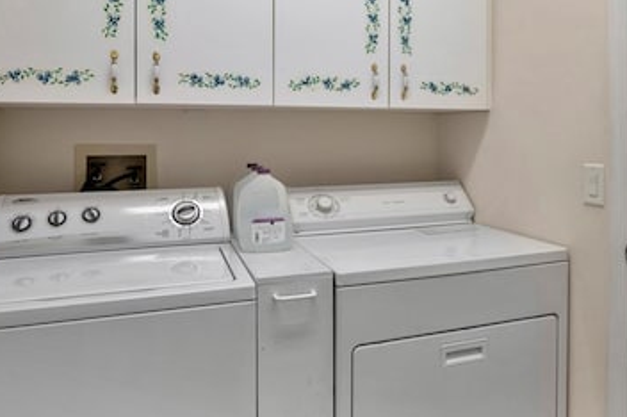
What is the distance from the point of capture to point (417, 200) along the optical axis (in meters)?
2.07

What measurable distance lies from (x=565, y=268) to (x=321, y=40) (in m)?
1.08

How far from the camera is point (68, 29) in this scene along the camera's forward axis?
1538 mm

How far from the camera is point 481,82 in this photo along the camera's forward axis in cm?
191

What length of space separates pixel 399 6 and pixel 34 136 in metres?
1.33

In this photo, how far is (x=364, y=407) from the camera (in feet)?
4.79

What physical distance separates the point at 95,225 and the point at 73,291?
45 cm

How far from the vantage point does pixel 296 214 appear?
6.36 feet

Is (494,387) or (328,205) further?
(328,205)

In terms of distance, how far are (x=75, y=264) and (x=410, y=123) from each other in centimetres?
139

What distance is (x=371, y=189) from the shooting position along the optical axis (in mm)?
2060

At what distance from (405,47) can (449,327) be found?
975 mm

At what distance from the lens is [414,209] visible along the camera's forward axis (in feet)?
6.74

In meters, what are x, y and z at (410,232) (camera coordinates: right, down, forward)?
(0.37, 0.09, 1.97)

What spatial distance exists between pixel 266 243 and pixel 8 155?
0.93 m

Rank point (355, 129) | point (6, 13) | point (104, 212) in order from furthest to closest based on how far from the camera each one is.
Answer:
point (355, 129) > point (104, 212) > point (6, 13)

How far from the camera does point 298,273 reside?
1.40 metres

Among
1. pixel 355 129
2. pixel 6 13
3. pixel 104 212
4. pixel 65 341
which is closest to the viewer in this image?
pixel 65 341

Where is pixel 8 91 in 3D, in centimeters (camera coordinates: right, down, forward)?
(-82, -33, 152)

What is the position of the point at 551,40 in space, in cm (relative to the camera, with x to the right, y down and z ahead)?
(77, -54, 158)

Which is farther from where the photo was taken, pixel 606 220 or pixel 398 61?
pixel 398 61

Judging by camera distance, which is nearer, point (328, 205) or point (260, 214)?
point (260, 214)

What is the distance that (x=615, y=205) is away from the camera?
1371mm
